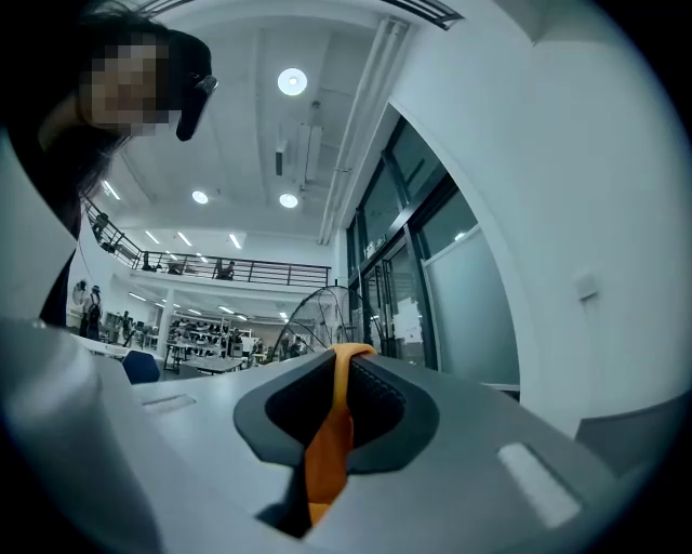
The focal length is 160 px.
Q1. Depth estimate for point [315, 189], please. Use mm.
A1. roughly 4263 mm

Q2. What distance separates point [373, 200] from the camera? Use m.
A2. roughly 3.313 m

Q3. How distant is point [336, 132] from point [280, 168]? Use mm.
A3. roughly 1470 mm

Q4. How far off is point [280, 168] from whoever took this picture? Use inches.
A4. roughly 119.1 in

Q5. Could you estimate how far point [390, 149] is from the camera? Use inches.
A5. roughly 101.7 in

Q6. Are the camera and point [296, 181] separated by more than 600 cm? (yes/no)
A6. no

